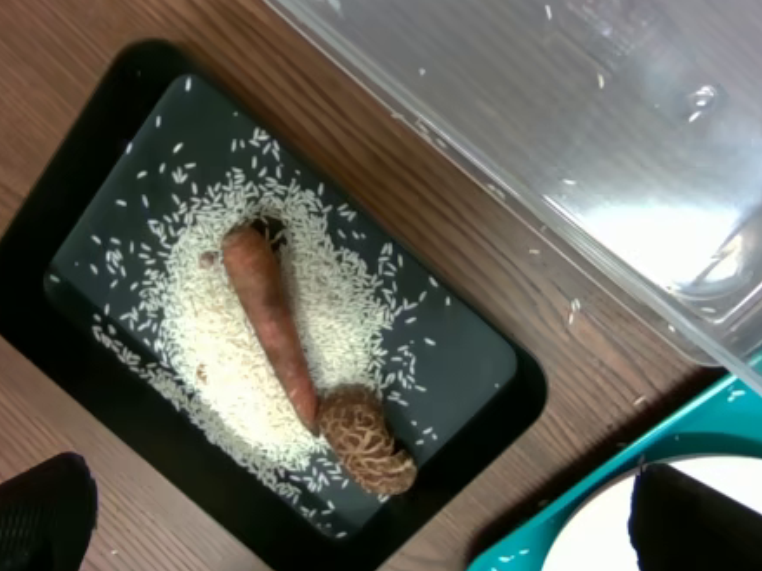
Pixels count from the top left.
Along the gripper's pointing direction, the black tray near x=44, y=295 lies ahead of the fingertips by 23.7 cm.
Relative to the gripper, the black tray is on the left.
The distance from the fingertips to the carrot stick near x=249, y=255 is 21.5 cm.
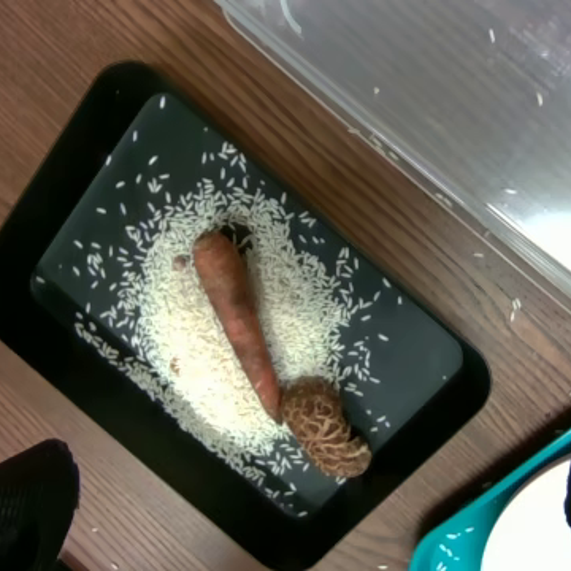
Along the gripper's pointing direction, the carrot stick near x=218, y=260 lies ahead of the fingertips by 20.2 cm.
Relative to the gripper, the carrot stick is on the left.
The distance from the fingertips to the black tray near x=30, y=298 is 31.9 cm.
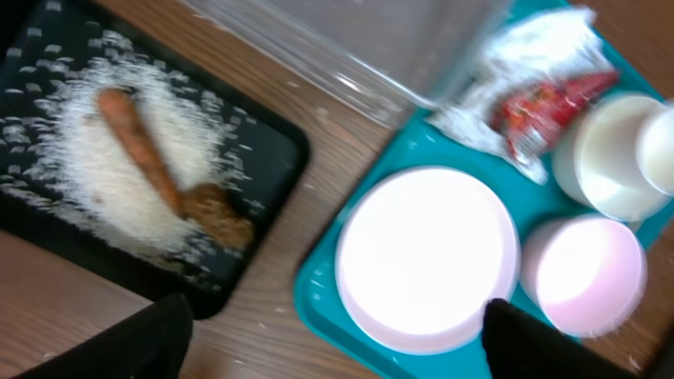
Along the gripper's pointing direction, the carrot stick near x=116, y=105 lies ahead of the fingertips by 20.5 cm.
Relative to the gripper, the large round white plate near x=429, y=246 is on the right.
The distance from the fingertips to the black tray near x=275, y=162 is 24.3 cm.
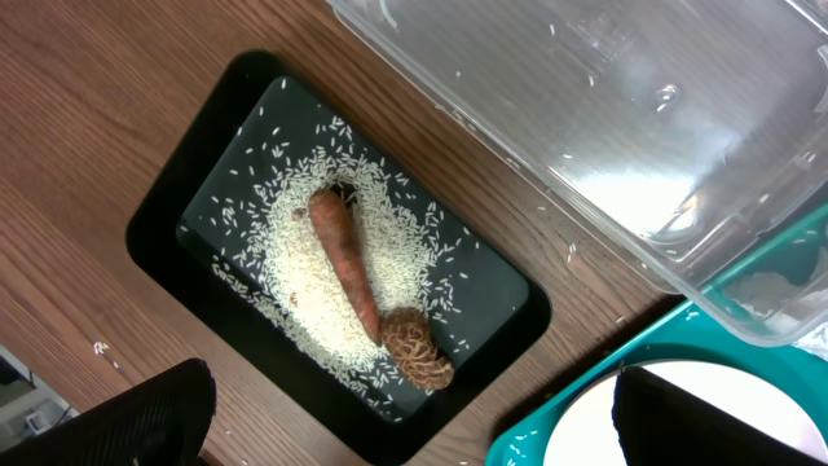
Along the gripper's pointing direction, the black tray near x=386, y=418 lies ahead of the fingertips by 17.4 cm.
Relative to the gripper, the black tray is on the left.
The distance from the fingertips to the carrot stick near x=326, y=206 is 21.7 cm.
